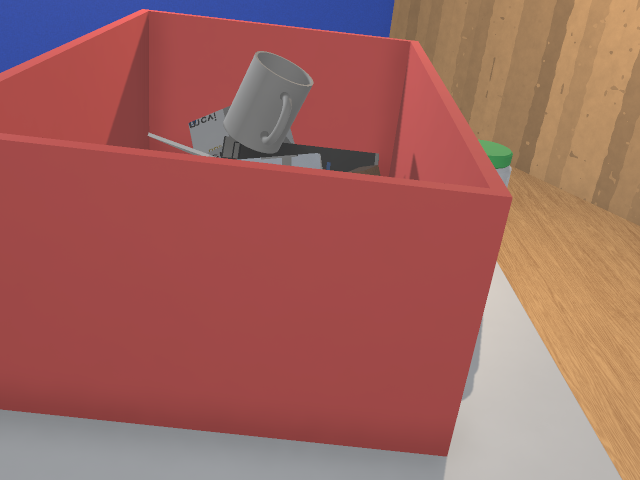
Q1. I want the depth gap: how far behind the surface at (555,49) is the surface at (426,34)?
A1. Approximately 33.4 inches.

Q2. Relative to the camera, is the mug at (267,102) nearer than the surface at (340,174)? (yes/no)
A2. No.

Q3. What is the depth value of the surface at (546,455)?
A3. Approximately 21.0 inches.

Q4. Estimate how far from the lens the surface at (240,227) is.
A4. Approximately 17.3 inches.

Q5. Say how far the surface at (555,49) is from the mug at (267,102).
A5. Approximately 128.6 inches.

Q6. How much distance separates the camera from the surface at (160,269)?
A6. Approximately 18.0 inches.

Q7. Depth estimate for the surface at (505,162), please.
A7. Approximately 29.5 inches.

